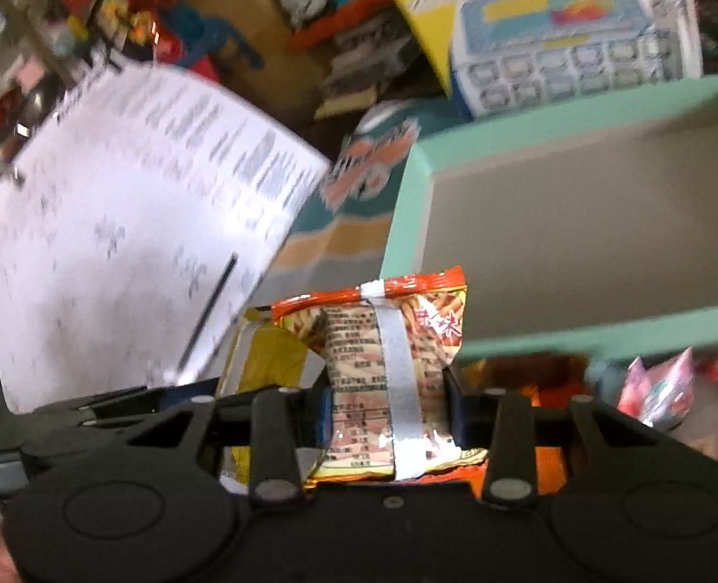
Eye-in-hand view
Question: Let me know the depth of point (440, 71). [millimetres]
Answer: roughly 412 mm

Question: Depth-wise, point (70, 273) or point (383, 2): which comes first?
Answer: point (70, 273)

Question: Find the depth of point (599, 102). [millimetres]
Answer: roughly 297 mm

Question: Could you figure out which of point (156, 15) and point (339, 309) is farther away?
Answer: point (156, 15)

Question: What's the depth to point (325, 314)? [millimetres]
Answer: roughly 139 mm

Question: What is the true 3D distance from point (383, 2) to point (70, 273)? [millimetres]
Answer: roughly 609 mm

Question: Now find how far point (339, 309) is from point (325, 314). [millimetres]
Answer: roughly 5 mm

